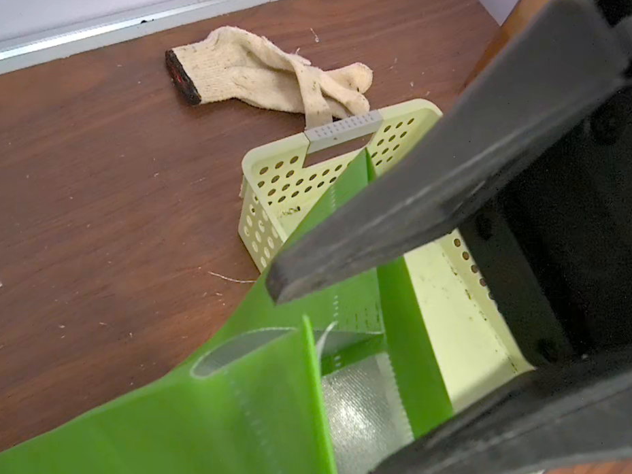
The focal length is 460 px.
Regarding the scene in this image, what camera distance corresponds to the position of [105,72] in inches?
17.95

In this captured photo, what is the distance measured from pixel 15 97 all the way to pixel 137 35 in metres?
0.135

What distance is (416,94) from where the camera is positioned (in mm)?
595

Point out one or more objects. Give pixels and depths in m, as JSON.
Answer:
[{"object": "beige glove", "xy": [269, 70], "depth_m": 0.505}]

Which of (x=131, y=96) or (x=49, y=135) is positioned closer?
(x=49, y=135)

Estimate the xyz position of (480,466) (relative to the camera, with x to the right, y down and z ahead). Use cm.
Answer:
(3.4, 4.5, 9.1)

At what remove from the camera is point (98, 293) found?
13.90 inches

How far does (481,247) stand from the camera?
145 millimetres

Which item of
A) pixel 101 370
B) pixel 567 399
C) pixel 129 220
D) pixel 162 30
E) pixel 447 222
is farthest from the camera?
pixel 162 30

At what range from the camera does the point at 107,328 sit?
34.2cm

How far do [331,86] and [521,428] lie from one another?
1.506ft

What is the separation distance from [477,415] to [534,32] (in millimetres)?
76

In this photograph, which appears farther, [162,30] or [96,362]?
[162,30]

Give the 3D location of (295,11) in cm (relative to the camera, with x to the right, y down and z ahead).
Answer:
(-2.6, -24.4, 58.6)

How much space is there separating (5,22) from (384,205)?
473mm

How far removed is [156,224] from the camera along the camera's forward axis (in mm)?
396

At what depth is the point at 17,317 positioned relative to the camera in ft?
1.067

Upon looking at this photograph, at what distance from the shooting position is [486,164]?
0.098 metres
